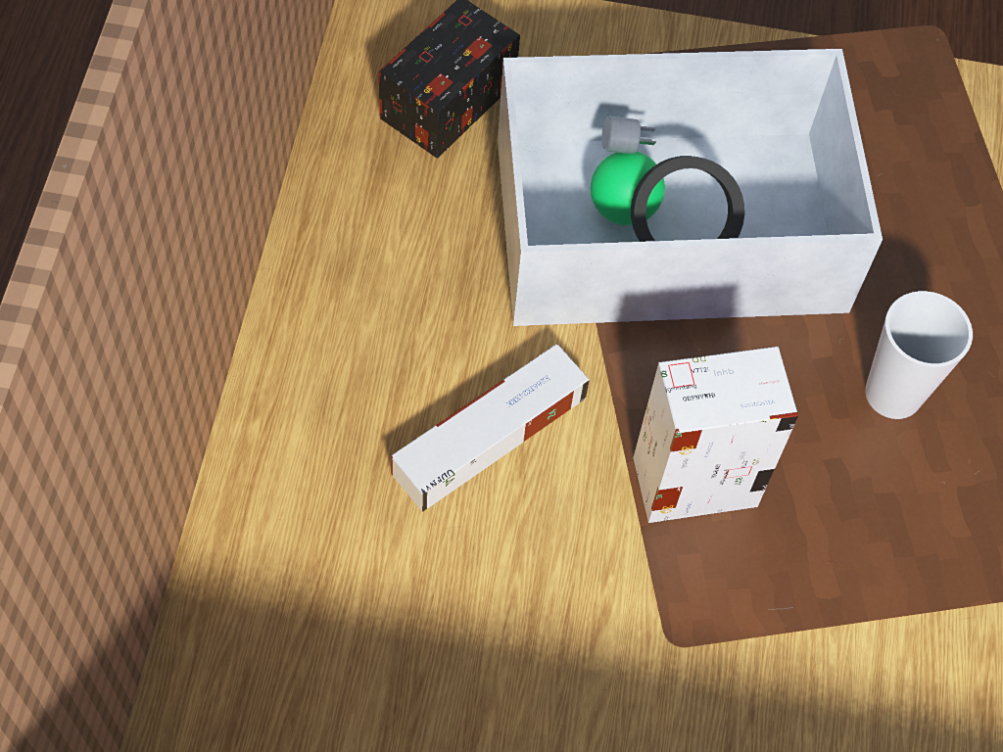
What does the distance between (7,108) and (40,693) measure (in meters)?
1.59

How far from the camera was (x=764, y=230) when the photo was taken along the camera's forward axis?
4.970 ft

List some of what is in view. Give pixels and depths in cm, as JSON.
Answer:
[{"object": "cup", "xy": [922, 339], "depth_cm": 140.7}]

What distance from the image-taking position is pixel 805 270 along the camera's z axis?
55.55 inches

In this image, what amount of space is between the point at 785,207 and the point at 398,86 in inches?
14.56

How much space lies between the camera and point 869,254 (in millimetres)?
1394

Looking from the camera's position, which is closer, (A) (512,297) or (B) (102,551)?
(B) (102,551)

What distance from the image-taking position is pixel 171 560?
1.33 metres

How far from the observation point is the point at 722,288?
1427mm

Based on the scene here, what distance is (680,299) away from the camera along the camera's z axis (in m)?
1.44

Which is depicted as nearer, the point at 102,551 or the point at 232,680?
the point at 102,551

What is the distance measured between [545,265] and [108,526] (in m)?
0.44

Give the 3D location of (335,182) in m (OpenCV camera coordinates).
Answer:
(-0.152, -0.177, 1.522)

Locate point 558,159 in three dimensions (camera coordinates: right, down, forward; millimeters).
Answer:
(53, -201, 1542)

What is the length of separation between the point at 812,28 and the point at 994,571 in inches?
55.03

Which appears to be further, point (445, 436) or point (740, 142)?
point (740, 142)

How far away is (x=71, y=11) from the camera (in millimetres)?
2527

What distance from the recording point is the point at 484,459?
4.508 ft
